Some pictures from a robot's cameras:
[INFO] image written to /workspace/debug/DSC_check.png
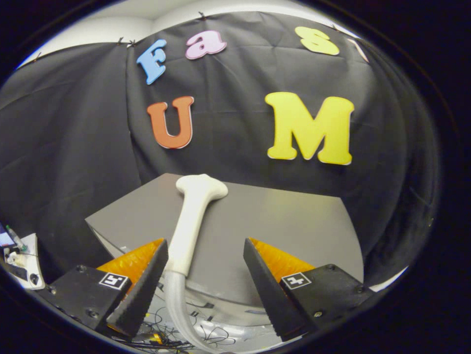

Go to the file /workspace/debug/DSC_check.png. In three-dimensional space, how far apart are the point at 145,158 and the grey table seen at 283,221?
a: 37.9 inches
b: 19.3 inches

a

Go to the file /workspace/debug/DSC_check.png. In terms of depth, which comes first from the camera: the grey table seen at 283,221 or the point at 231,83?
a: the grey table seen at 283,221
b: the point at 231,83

a

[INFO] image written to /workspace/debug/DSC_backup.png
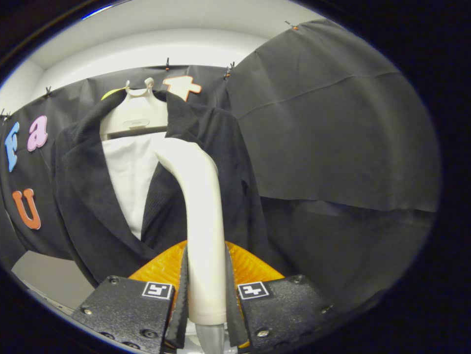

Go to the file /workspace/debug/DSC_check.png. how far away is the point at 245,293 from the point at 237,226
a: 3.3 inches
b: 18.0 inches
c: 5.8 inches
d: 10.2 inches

c

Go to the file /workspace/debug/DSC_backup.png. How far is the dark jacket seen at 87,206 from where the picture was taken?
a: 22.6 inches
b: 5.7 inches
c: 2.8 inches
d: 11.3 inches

b

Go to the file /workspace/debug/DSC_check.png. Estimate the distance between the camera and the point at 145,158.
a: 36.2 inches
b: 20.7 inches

a

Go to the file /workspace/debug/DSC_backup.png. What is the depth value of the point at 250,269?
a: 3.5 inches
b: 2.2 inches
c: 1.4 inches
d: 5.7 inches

a

